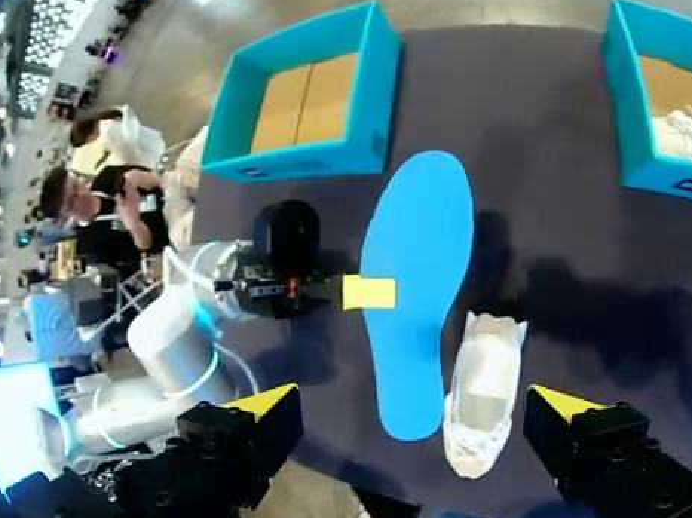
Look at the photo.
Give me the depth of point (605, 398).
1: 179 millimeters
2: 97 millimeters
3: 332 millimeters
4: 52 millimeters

3

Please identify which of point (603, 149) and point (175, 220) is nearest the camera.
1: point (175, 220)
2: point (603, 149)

2

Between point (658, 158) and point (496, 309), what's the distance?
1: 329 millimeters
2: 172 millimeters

1

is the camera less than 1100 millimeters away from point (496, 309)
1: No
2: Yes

2

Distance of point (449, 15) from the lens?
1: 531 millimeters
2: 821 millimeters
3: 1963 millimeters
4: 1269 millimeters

4

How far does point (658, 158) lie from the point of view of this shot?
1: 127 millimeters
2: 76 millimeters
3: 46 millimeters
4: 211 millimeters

4

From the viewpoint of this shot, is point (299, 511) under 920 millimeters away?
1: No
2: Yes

1

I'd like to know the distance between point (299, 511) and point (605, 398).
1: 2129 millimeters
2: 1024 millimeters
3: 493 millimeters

1

